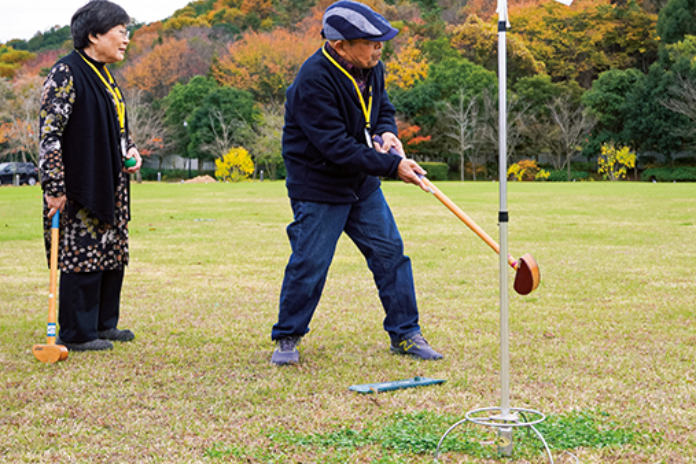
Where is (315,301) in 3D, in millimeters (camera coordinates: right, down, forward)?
(-190, 397, 4598)

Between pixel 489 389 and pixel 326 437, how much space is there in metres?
1.03

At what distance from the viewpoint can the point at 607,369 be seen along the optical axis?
4208 millimetres

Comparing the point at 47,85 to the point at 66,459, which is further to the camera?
the point at 47,85

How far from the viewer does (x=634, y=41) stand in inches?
2137

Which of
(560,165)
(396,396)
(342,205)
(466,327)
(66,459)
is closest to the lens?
(66,459)

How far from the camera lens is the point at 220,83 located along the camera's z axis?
6016 cm

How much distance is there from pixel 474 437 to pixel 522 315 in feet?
9.03

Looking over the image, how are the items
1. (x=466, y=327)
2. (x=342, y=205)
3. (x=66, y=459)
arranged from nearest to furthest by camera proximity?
(x=66, y=459), (x=342, y=205), (x=466, y=327)

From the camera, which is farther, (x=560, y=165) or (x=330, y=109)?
(x=560, y=165)

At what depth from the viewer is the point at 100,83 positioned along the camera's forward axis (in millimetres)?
5008

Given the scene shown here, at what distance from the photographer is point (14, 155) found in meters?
60.3

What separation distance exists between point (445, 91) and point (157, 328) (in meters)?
46.7

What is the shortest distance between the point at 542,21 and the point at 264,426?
54.3m

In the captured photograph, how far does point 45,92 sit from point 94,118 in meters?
0.34

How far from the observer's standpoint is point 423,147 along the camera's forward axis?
2001 inches

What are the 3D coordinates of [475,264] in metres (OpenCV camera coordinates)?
(1.44, 0.36, 8.92)

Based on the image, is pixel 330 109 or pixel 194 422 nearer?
pixel 194 422

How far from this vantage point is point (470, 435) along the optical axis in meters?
3.20

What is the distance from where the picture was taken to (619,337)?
504 centimetres

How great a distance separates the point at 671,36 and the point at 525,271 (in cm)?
5485

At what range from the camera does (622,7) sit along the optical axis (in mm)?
55067

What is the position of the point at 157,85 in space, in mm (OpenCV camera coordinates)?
(-15731, -12064, 64585)
